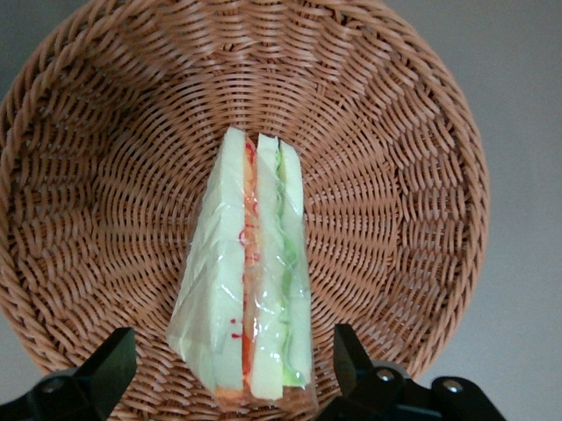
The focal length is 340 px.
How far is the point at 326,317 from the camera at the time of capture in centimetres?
25.3

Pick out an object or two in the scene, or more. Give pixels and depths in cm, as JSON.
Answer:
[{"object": "round reddish-brown wicker basket", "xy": [395, 132], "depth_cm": 23.1}, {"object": "triangular white-bread sandwich", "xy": [250, 280], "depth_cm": 15.4}]

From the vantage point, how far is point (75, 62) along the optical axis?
178 millimetres

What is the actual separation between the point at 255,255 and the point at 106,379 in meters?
0.076

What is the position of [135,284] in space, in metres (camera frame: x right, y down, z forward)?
(-0.101, 0.048, 0.233)

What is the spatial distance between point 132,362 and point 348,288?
0.157m

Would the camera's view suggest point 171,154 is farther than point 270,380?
Yes

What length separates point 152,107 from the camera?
0.718 feet

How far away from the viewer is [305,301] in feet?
0.533

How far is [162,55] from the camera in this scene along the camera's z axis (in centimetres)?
20.5

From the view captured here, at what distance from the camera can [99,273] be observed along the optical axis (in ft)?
0.753

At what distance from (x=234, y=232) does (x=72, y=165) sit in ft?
0.393

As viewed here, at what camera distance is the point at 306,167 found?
0.236m

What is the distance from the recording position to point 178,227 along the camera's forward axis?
0.767 feet

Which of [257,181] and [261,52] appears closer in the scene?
[257,181]

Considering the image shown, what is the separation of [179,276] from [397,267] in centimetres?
15.7

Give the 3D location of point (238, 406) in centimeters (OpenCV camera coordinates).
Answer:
(-3.1, 13.2, 23.3)

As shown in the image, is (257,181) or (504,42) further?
(504,42)
